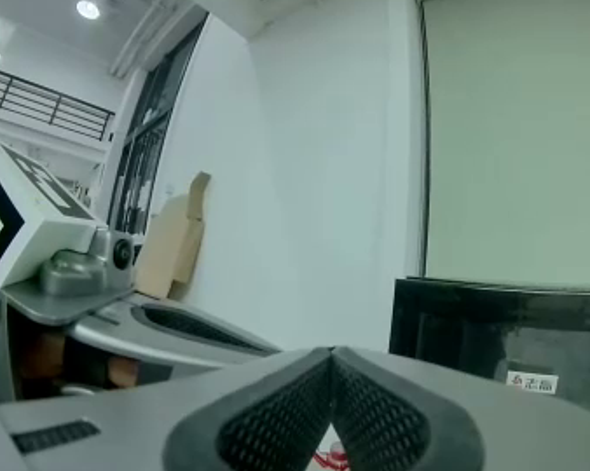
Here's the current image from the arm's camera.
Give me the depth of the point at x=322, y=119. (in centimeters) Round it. 120 centimeters
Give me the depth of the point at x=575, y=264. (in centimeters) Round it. 61 centimeters
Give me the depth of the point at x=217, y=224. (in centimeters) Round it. 168 centimeters
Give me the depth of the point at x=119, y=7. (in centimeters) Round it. 385 centimeters
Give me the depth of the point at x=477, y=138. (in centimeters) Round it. 85 centimeters
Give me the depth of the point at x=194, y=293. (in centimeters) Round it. 178 centimeters
